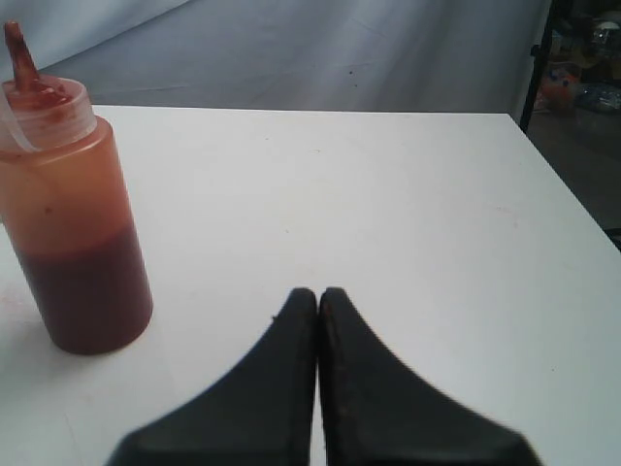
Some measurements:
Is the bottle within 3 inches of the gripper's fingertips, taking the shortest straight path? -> no
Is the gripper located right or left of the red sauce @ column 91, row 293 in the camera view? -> right
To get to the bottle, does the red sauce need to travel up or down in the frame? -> up
